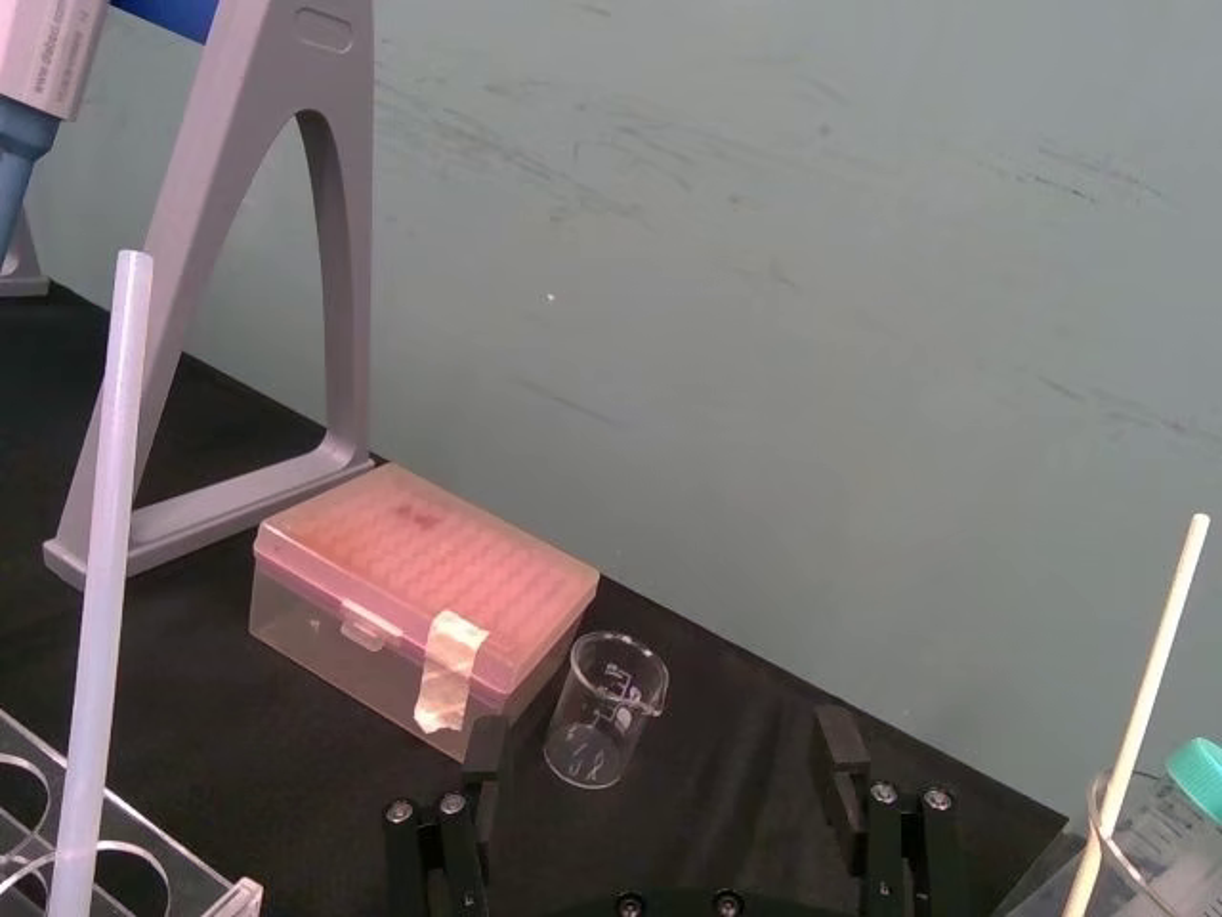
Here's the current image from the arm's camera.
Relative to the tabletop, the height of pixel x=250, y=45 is 21 cm.
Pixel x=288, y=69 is 20 cm above the tabletop.
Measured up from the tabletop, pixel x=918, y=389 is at 11 cm.
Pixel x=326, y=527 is 5 cm above the tabletop.
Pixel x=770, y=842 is 0 cm above the tabletop.
